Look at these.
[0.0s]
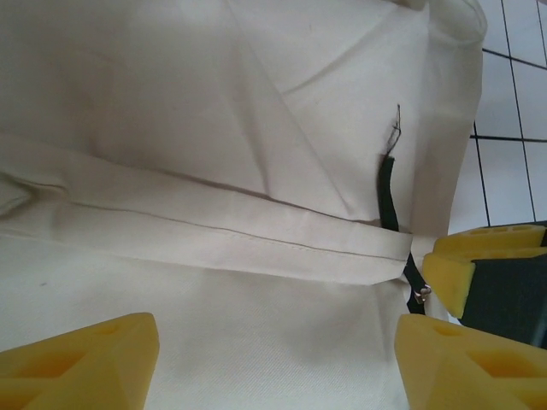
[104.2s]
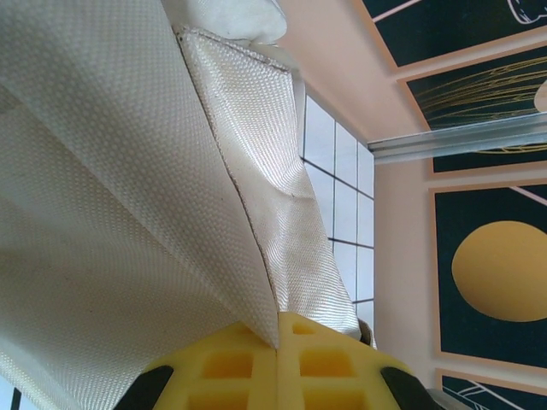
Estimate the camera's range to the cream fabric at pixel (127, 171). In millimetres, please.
68 millimeters
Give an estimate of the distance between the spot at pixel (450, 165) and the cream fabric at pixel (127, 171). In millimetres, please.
733 millimeters
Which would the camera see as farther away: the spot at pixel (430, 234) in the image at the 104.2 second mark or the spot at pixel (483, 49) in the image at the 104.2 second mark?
the spot at pixel (430, 234) in the image at the 104.2 second mark
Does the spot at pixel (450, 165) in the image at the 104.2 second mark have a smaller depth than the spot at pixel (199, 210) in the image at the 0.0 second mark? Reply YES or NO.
NO
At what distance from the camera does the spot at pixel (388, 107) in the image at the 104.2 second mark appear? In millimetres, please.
580 millimeters
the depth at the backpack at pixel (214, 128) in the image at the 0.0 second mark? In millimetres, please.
165 millimeters
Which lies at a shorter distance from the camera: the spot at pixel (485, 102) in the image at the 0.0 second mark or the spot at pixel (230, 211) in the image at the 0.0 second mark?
the spot at pixel (230, 211) in the image at the 0.0 second mark
